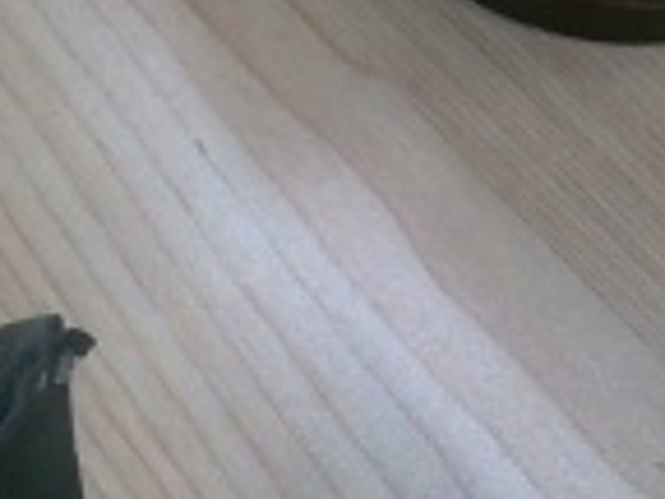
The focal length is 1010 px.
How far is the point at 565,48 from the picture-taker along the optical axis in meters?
0.193

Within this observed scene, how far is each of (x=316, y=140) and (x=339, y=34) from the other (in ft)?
0.078

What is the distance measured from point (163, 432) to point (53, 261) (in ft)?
0.121

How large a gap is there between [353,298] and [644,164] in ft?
0.194

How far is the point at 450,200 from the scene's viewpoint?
178mm

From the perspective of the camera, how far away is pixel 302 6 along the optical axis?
0.197m

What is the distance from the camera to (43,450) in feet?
0.282

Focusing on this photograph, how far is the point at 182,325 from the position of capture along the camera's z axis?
16.8cm

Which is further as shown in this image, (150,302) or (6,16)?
(6,16)

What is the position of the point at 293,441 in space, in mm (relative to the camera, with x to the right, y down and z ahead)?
(-6, 31, 159)

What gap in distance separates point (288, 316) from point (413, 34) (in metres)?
0.062

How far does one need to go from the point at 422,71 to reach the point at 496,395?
0.064m

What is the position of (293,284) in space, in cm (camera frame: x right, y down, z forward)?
(-0.7, 0.6, 17.1)

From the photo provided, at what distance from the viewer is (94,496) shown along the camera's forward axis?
15.5cm

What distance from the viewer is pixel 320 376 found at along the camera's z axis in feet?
0.537

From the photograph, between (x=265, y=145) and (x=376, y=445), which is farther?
(x=265, y=145)

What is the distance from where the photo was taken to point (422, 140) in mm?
184

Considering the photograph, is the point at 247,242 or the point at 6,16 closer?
the point at 247,242

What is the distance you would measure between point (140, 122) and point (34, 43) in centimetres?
2.8

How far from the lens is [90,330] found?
16.7cm

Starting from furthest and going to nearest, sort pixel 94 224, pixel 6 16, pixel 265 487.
pixel 6 16, pixel 94 224, pixel 265 487

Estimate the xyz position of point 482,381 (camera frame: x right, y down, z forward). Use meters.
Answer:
(0.025, 0.022, 0.163)

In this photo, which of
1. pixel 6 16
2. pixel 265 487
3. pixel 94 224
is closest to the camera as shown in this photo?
pixel 265 487
